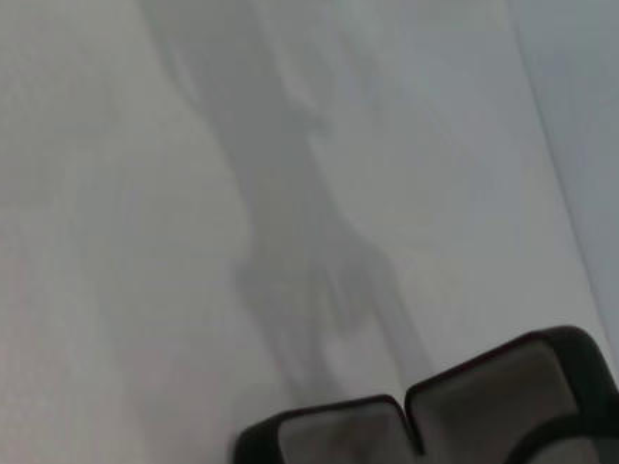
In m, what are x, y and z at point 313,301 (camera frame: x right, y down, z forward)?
(0.001, 0.022, 0.268)

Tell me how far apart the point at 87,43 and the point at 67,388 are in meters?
0.095

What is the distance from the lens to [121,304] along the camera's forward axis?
0.198m

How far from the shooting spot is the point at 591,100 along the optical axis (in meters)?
0.573

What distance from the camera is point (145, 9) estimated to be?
25.5 centimetres

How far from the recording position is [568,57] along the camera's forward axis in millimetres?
598

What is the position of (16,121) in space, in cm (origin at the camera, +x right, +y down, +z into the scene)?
(-6.5, -2.5, 19.5)

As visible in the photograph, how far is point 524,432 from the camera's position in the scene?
0.713 feet

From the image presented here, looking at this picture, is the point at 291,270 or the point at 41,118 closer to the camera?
the point at 41,118

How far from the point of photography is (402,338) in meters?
0.308

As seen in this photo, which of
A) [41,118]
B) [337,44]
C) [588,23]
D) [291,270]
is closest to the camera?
[41,118]

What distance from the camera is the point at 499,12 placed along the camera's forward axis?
0.638 m

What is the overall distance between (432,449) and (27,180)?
0.134m

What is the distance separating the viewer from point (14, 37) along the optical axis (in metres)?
0.205

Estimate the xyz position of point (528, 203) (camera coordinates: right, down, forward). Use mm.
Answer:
(130, -17, 507)

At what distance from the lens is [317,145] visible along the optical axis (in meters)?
0.313

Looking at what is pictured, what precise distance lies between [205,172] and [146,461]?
9.1 centimetres

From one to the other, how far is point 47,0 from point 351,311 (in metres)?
0.133

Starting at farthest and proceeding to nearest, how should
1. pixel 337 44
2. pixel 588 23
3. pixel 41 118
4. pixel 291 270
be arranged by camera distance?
pixel 588 23
pixel 337 44
pixel 291 270
pixel 41 118

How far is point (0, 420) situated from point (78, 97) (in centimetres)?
8.7

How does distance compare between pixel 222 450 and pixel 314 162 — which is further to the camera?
pixel 314 162

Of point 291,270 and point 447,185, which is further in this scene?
point 447,185

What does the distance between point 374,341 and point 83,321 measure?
0.126m
